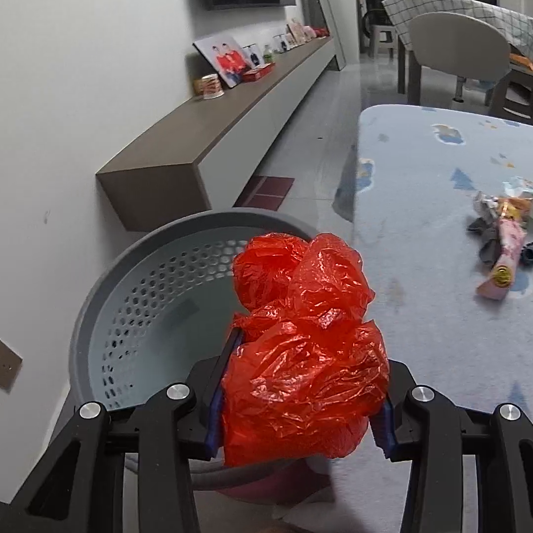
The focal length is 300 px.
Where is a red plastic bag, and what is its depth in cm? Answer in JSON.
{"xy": [304, 386], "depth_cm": 7.6}
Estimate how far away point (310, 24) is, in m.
2.352
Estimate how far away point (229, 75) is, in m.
0.988
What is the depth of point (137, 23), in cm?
61.2
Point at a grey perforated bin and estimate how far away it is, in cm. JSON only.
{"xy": [161, 308], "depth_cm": 34.0}
